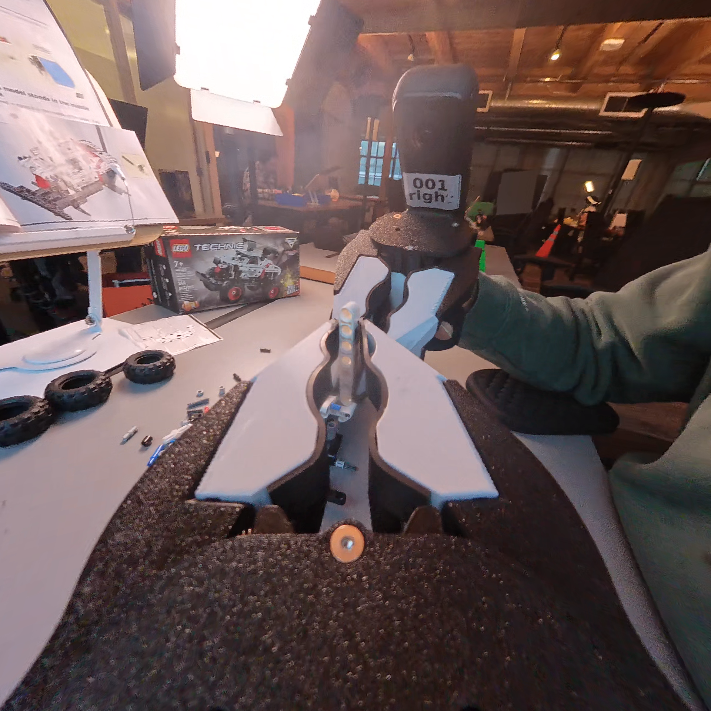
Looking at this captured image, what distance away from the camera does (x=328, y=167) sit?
105.3 cm

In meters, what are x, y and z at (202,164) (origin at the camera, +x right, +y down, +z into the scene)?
(-2.160, -2.691, 4.197)

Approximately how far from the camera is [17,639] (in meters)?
0.169

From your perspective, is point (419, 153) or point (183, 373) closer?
point (419, 153)

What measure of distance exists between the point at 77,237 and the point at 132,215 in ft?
0.291

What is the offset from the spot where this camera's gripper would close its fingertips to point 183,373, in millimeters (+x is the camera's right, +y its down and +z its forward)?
(-233, 38, 252)

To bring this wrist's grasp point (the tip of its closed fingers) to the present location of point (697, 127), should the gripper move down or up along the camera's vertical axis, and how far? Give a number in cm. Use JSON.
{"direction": "up", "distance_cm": 326.2}

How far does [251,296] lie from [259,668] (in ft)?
2.145

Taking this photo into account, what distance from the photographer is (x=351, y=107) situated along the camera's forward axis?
4.582 metres

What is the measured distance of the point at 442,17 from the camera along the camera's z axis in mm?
3109

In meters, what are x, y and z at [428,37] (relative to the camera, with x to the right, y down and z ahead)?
(0.984, -4.271, 4.012)

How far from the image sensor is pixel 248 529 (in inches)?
2.37

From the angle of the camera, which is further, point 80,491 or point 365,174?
point 365,174

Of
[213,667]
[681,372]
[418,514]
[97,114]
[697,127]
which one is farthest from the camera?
[697,127]

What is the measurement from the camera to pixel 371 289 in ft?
0.603

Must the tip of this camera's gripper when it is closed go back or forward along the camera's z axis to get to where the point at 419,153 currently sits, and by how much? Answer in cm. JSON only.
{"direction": "forward", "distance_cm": 3.2}

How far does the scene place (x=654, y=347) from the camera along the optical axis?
325mm

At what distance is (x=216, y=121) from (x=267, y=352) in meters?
0.484

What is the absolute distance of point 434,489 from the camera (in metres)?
0.065

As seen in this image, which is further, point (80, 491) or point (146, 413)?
point (146, 413)

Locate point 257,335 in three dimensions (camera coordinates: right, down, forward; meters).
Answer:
(-0.171, -0.034, 0.519)

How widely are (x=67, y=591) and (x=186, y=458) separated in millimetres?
224

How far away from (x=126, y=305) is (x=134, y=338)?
1.797 meters

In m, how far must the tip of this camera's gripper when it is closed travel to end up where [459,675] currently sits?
0.128

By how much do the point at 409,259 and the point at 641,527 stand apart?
0.281 meters

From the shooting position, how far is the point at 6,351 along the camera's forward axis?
397 millimetres

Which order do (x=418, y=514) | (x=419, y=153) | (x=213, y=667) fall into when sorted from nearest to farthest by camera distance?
(x=213, y=667) → (x=418, y=514) → (x=419, y=153)
